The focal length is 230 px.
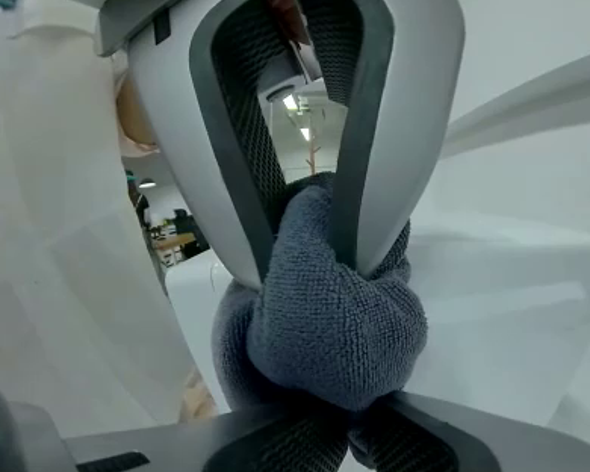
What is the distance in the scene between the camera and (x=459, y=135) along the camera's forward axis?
4.331 ft

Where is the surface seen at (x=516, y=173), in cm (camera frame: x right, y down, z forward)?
(102.4, -36.1, 77.5)

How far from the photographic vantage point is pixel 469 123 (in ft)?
3.517

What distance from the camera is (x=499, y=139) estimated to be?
0.882 meters

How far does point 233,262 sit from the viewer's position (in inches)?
3.88

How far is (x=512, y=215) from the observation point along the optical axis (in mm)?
815

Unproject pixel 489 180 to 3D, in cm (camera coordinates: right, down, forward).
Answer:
(106.9, -36.8, 100.5)

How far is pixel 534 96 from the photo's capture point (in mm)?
562

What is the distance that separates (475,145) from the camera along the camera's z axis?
3.676 ft

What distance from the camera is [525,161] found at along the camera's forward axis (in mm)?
705

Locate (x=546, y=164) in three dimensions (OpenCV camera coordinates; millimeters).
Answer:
(984, -360, 578)

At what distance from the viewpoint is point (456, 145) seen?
1.380 meters
